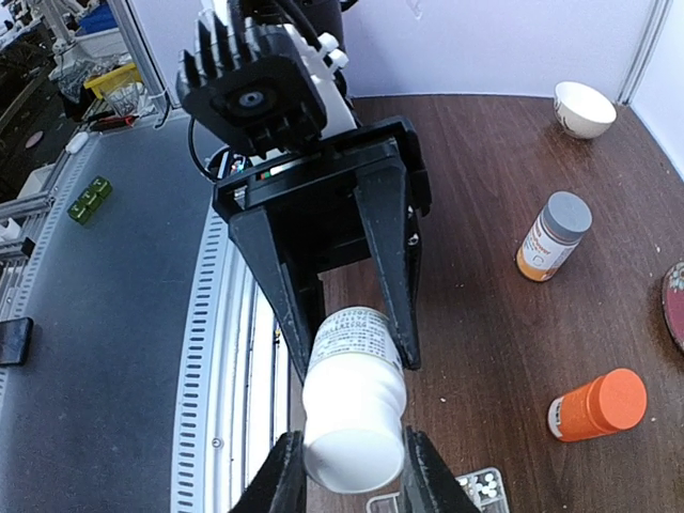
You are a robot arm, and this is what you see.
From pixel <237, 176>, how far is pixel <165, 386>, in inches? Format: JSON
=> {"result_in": 12.1}
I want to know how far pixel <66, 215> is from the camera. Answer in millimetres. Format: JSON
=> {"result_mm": 518}
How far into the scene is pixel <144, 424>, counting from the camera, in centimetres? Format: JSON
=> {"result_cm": 33.2}
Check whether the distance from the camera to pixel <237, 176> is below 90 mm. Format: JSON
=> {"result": false}
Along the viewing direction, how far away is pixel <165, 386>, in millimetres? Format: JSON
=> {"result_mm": 356}
